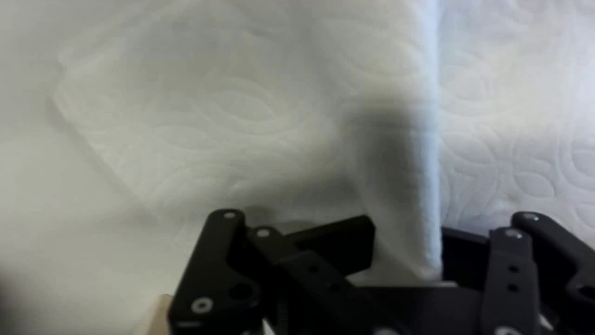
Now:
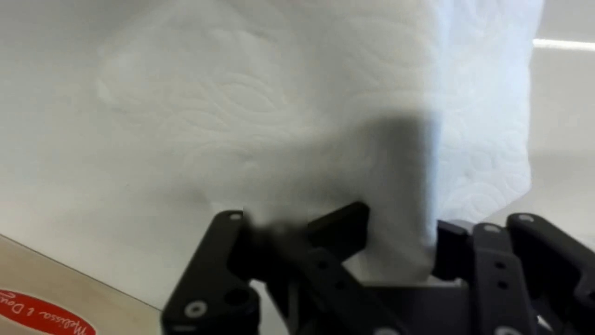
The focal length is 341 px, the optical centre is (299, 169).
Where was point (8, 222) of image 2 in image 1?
hidden
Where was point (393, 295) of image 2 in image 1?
on the gripper
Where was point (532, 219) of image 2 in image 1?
on the gripper
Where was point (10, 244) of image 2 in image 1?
hidden
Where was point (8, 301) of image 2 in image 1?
out of view
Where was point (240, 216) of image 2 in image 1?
on the gripper
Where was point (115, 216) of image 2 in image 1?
hidden
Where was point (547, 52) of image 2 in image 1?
out of view
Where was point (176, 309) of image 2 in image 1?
on the gripper
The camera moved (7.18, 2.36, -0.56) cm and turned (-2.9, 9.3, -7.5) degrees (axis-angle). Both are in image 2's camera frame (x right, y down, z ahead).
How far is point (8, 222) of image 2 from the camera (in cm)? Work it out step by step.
Match in image 1: hidden, so can't triangulate
Estimated depth ≈ 16.9 cm
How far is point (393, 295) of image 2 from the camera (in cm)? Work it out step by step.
Match in image 1: it moves with the camera, so can't triangulate
Estimated depth ≈ 9.0 cm
